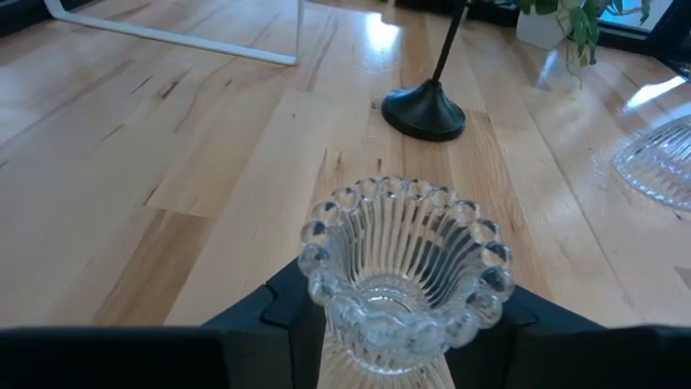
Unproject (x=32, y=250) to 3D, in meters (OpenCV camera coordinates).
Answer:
(-0.144, 0.024, 0.158)

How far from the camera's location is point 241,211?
0.637 ft

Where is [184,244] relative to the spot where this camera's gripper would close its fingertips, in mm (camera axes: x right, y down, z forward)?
(-91, 4, 63)

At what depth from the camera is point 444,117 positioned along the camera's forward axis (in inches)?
10.93

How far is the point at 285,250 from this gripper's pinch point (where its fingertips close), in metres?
0.083

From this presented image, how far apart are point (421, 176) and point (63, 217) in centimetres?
20.6

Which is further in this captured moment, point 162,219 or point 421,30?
point 421,30

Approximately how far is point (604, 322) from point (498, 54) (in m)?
0.364

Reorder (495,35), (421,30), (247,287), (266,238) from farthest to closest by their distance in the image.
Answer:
1. (495,35)
2. (421,30)
3. (266,238)
4. (247,287)

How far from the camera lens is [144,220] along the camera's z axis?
0.179 meters

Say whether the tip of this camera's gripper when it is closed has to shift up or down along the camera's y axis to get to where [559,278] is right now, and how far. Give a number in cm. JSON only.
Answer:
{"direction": "down", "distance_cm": 2.6}

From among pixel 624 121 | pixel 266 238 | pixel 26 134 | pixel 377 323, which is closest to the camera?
pixel 377 323

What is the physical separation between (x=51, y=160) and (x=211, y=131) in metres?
0.090

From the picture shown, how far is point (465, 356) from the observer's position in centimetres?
7.7

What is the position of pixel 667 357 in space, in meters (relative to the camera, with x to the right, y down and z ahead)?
(0.033, 0.016, 0.035)

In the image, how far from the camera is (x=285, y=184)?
0.214 m

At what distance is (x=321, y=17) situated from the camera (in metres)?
0.435

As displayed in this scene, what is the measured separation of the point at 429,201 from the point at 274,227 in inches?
4.83

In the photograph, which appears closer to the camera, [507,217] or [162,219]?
[162,219]

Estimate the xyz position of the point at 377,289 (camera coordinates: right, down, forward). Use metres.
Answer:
(0.009, 0.026, 0.101)

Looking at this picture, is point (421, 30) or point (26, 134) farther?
point (421, 30)

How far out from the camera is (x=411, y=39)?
1.408 ft

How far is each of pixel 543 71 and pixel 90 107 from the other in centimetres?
46.7

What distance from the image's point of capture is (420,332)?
6.2cm

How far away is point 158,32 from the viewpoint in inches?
13.01

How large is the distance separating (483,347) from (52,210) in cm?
20.7

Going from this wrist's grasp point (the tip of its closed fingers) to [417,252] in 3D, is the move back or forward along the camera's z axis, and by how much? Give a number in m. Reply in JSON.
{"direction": "back", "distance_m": 0.020}
